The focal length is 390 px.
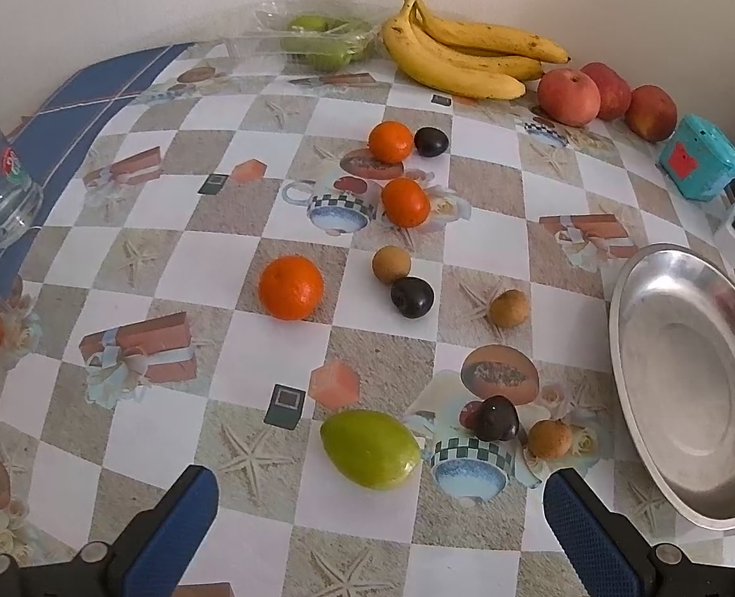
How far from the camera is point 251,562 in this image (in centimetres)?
17.5

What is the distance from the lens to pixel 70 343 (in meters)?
0.235

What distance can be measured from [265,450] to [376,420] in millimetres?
70

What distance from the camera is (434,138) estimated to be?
1.034ft

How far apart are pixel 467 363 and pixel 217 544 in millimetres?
188

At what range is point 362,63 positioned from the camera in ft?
1.386

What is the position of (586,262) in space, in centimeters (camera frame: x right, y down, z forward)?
(17.8, -3.4, 28.5)

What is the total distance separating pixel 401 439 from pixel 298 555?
0.089 meters

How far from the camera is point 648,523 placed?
0.605 feet

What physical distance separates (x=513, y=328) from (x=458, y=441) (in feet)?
0.288

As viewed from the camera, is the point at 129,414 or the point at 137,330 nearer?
the point at 129,414

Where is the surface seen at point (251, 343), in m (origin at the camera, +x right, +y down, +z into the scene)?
(-0.073, 0.027, 0.241)

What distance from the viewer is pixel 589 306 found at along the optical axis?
10.45 inches

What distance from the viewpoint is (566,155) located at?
351mm

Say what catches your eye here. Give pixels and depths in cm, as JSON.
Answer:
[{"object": "table", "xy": [467, 569], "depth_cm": 17.6}, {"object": "green mango", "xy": [369, 448], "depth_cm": 18.3}]

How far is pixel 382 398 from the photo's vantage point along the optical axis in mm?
226

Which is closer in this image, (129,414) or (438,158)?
(129,414)

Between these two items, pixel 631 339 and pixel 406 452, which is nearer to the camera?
pixel 406 452
